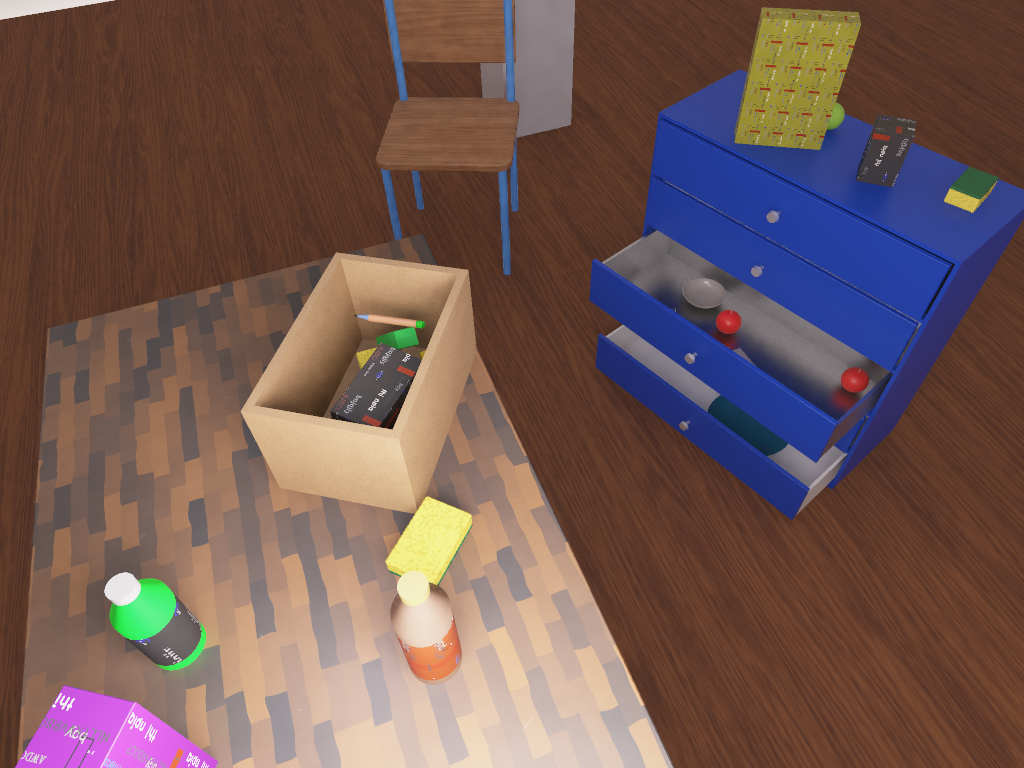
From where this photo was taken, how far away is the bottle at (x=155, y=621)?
approx. 0.758 metres
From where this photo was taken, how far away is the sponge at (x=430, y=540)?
approx. 0.901 metres
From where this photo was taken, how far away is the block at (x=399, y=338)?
approx. 1.019 metres
